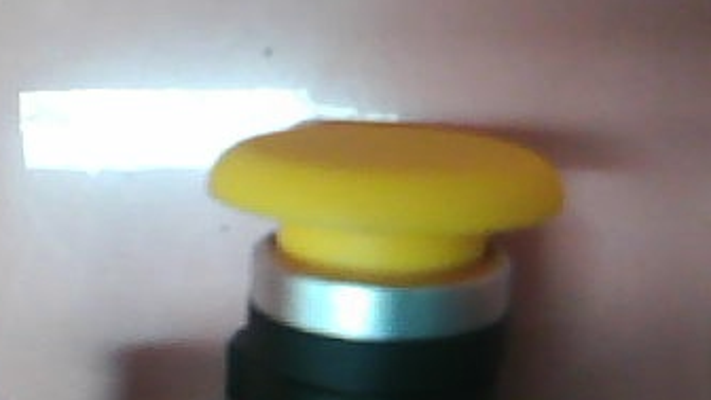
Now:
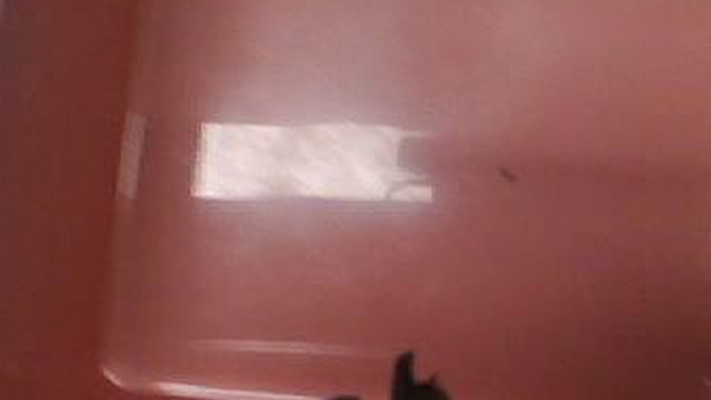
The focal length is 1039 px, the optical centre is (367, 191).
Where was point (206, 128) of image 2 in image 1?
out of view
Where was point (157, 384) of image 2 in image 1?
out of view
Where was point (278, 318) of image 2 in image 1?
out of view
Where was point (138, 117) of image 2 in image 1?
out of view
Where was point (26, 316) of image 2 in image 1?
out of view
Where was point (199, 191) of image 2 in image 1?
out of view
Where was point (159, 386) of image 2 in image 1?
out of view
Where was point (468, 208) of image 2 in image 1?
out of view
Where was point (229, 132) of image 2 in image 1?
out of view
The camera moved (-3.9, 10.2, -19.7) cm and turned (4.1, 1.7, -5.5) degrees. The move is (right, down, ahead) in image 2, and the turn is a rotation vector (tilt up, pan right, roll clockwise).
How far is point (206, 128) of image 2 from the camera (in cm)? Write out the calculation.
Same point in image 1: out of view, so can't triangulate
Estimated depth ≈ 34.2 cm
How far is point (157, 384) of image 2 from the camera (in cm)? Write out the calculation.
Same point in image 1: out of view, so can't triangulate
Estimated depth ≈ 34.5 cm
